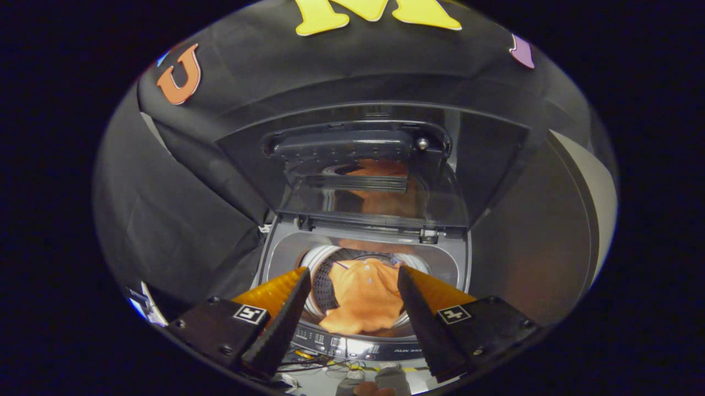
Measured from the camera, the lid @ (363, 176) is 0.194 meters away.
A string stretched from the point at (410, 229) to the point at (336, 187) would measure 0.151 meters.
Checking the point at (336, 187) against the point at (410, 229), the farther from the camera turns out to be the point at (410, 229).
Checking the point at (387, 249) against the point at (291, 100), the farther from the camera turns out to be the point at (291, 100).
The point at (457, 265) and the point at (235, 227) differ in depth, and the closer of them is the point at (457, 265).
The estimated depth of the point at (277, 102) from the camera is 0.400 meters.
